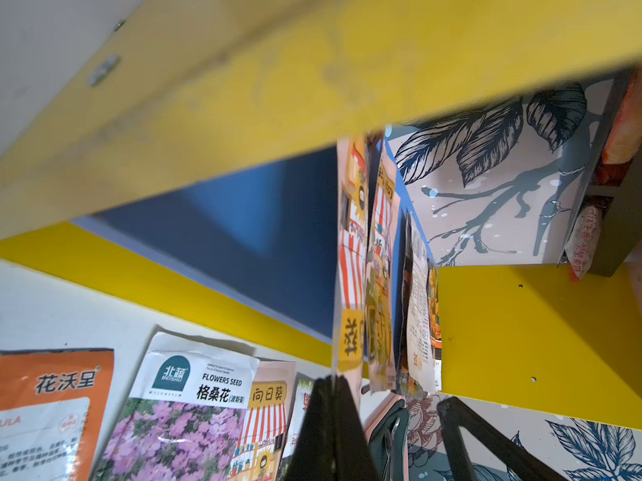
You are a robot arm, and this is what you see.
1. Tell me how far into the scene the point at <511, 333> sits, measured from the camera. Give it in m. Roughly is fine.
Roughly 0.41 m.
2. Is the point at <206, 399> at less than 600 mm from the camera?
Yes.
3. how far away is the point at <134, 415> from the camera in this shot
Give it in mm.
Roughly 193 mm.
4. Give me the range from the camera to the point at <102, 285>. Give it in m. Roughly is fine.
Roughly 0.18 m.
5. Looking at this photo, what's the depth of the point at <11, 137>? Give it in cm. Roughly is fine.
Roughly 15 cm.
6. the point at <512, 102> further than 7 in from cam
Yes.
